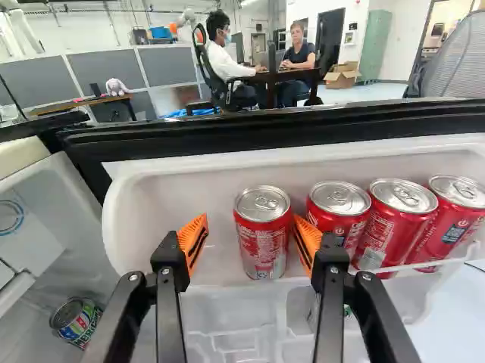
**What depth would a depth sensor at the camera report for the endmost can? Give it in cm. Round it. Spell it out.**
seventeen centimetres

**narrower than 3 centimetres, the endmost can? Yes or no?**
no

